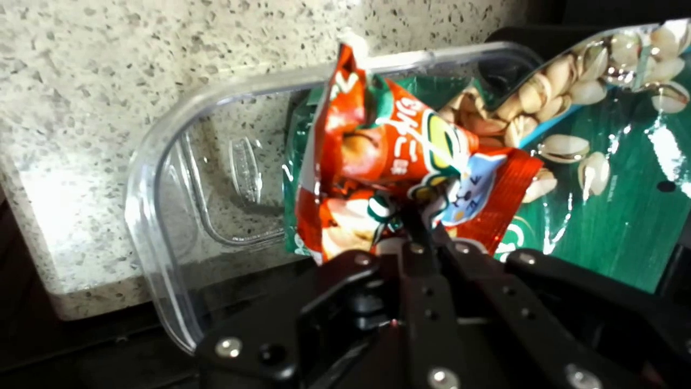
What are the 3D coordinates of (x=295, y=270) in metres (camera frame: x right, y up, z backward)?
(-0.036, -0.052, -0.269)

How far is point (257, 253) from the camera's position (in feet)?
0.83

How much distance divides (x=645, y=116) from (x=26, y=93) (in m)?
0.26

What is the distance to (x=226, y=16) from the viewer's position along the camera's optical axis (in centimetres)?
19.2

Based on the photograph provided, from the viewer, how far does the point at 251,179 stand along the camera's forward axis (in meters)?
0.23

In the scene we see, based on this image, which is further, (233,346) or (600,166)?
(600,166)

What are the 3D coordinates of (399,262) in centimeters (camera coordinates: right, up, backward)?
(1.6, -2.1, -12.3)

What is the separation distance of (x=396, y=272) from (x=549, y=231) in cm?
10.9

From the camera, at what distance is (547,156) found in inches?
6.82

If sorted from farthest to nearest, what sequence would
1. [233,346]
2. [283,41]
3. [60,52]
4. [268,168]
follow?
[268,168] > [283,41] > [60,52] > [233,346]

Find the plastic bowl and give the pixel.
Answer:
[141,198]

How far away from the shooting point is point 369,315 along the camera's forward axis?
0.12 meters

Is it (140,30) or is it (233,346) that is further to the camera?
(140,30)

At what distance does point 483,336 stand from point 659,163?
0.14 m

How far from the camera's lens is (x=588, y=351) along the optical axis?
7.6 cm

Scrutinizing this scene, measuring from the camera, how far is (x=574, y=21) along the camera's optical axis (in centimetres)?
24.8

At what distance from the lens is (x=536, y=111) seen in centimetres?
15.5

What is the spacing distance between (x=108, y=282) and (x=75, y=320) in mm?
29

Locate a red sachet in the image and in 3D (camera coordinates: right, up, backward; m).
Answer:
(402, 156), at (0.019, 0.013, -0.135)
